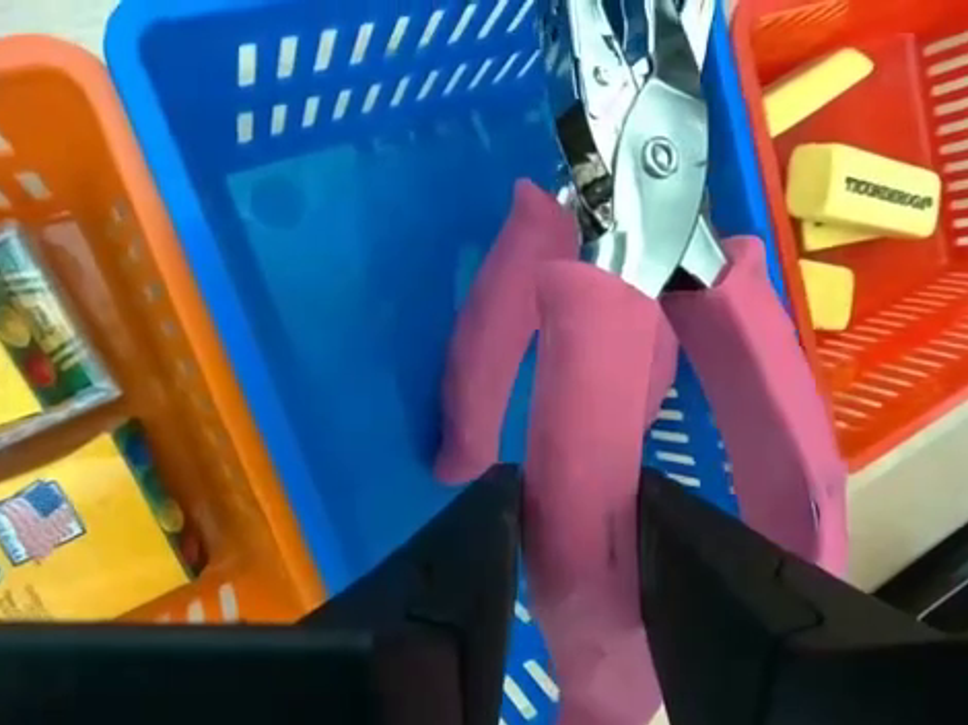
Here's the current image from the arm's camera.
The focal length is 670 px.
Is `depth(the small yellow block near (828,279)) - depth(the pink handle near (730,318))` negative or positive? positive
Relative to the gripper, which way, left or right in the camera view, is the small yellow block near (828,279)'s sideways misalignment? right
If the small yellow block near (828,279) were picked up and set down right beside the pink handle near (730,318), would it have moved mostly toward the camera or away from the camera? toward the camera
